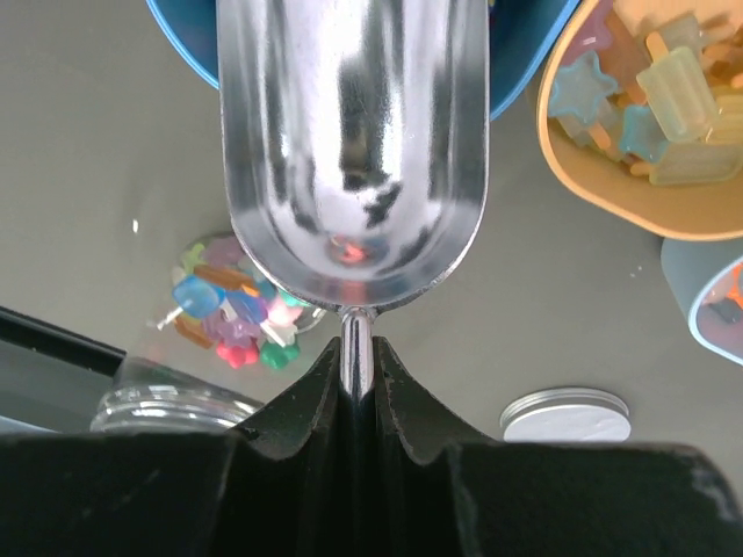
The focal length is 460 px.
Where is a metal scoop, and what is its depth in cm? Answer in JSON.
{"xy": [354, 99], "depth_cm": 10.2}
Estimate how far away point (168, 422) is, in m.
0.160
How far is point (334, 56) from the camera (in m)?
0.099
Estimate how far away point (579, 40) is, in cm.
13.4
